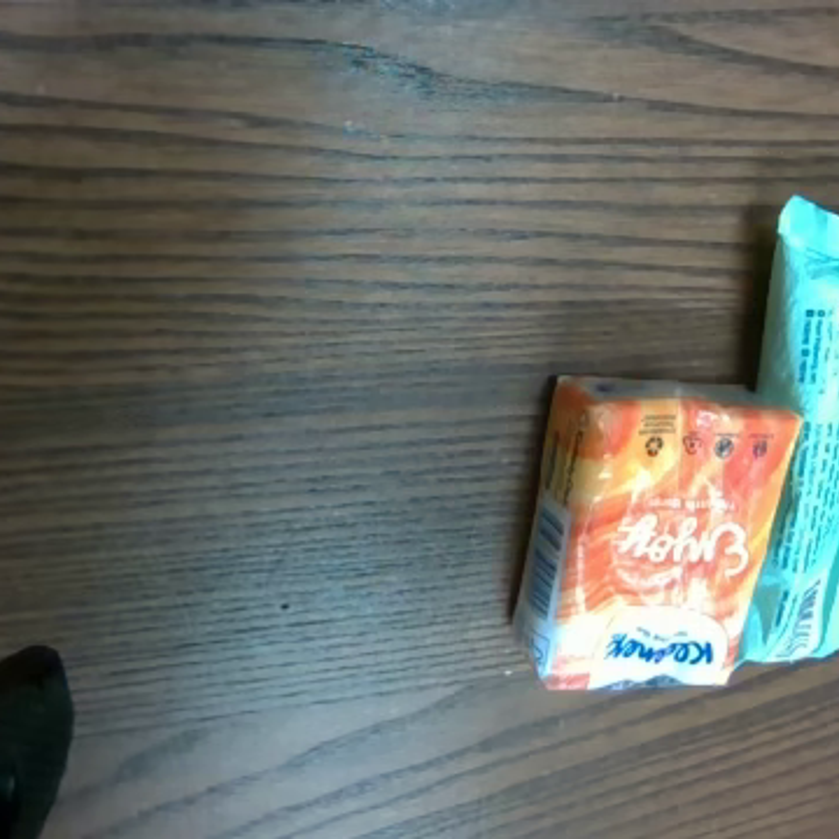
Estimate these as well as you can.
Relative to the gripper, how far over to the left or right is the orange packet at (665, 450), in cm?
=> right 4.6
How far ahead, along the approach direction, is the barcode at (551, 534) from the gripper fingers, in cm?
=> 7.8
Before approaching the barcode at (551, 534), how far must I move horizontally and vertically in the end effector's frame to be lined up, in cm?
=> right 2.3, then down 3.0
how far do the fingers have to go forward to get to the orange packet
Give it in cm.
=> 7.6
